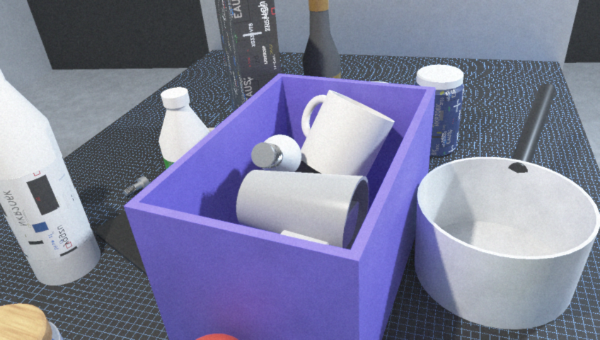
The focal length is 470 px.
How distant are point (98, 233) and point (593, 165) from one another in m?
0.700

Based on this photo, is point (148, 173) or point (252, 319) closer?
point (252, 319)

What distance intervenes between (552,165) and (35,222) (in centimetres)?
68.4

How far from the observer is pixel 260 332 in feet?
1.323

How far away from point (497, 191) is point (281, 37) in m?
0.780

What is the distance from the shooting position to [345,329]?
0.356 meters

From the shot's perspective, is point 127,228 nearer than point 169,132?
No

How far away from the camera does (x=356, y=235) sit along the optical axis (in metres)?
0.446

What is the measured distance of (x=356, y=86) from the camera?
0.570 meters

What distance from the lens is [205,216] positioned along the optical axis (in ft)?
1.599

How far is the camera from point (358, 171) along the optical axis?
51.8 centimetres

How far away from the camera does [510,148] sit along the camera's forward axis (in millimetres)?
739

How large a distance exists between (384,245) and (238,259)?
4.82 inches

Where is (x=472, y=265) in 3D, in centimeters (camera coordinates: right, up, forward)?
(15.8, -8.7, 43.2)

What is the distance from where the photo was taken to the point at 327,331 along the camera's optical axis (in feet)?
1.198

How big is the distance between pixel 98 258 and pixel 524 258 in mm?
481

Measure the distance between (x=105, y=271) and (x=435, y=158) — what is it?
49.5cm

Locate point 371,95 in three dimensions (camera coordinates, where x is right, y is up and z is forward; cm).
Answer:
(8.6, 9.0, 56.9)

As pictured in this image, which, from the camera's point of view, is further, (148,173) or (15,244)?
(148,173)

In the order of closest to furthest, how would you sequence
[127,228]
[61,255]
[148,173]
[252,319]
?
1. [252,319]
2. [61,255]
3. [127,228]
4. [148,173]

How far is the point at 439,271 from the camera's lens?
0.469 metres

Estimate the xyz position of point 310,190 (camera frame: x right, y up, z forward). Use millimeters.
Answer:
(9, -18, 400)

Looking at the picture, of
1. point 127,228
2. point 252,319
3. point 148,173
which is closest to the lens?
point 252,319
